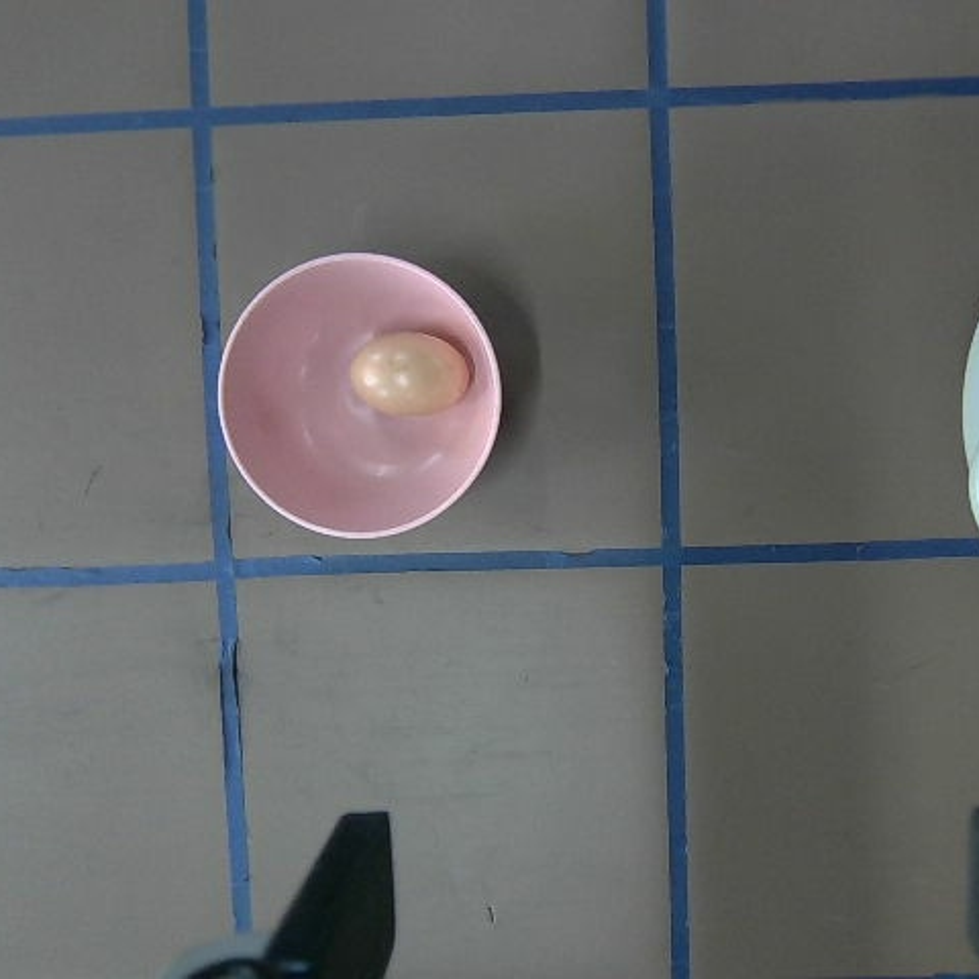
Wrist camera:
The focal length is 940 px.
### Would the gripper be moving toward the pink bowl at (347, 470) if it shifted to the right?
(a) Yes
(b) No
b

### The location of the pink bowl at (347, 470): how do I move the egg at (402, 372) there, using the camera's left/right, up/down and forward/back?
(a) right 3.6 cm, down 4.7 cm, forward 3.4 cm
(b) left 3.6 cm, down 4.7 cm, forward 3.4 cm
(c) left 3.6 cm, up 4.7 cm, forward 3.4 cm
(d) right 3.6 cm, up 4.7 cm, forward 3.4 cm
b

